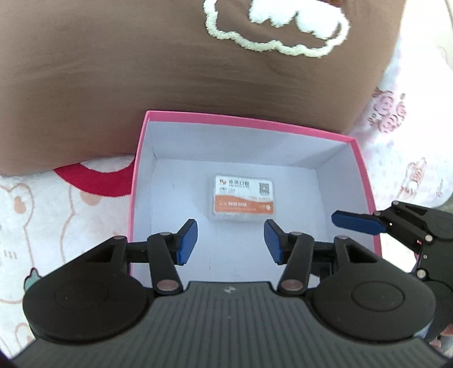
Measured point to point, the pink box located at (249, 120) and the card case located at (243, 198) are 0.09 meters apart.
The real width of the card case is roughly 0.05 meters.
